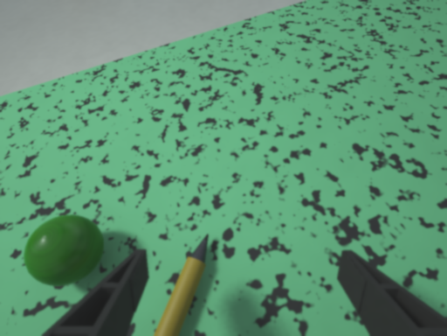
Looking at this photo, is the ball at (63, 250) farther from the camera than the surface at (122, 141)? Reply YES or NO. NO
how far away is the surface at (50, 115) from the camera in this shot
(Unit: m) 0.25 meters
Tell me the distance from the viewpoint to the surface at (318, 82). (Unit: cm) 24 centimeters
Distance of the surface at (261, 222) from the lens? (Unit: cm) 17 centimeters
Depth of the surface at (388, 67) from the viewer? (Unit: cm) 25 centimeters
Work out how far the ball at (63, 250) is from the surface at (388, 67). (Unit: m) 0.31 meters
